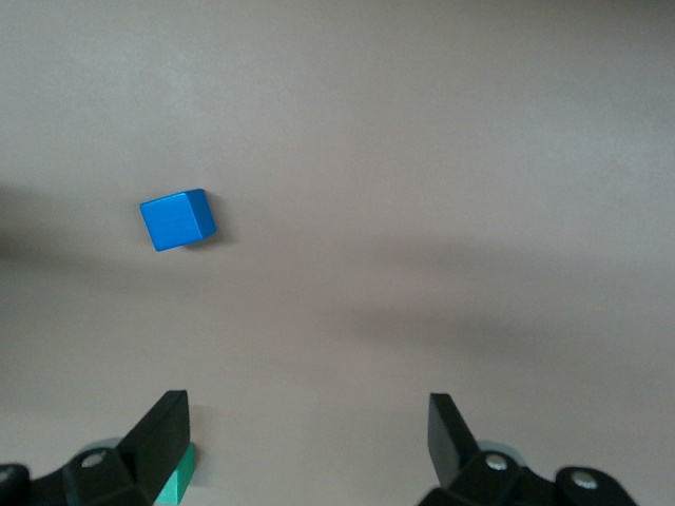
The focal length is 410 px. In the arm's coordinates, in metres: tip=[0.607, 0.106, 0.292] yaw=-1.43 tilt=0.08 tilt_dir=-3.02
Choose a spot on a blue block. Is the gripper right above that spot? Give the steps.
Blue block: at (179, 220)
Going straight down, the gripper lands at: (327, 255)
Error right in the image ≈ -0.142 m
Error up in the image ≈ 0.047 m
Image right, in the arm's axes = (cos(yaw), sin(yaw)) = (cos(-1.43), sin(-1.43)) = (0.140, -0.990)
Image up, in the arm's axes = (-sin(yaw), cos(yaw)) = (0.990, 0.140)
Move = error right · image right + error up · image up = -0.142 · (0.140, -0.990) + 0.047 · (0.990, 0.140) = (0.027, 0.147) m
New position = tip + move = (0.607, 0.106) + (0.027, 0.147) = (0.634, 0.253) m
Length of the move = √(0.027² + 0.147²) = 0.149 m
Lined up (within 0.02 m)? 0.149 ≥ 0.02, so no
